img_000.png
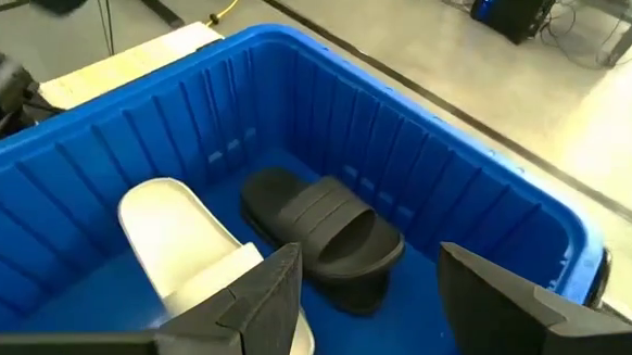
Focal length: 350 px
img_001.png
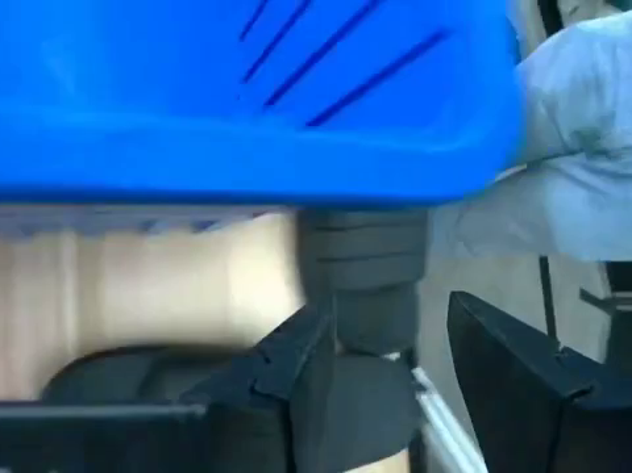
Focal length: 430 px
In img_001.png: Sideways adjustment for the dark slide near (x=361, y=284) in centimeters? 1.0 cm to the left
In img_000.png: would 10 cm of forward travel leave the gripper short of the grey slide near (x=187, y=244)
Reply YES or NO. YES
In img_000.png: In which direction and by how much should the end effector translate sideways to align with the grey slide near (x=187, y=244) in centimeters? 16.5 cm to the left
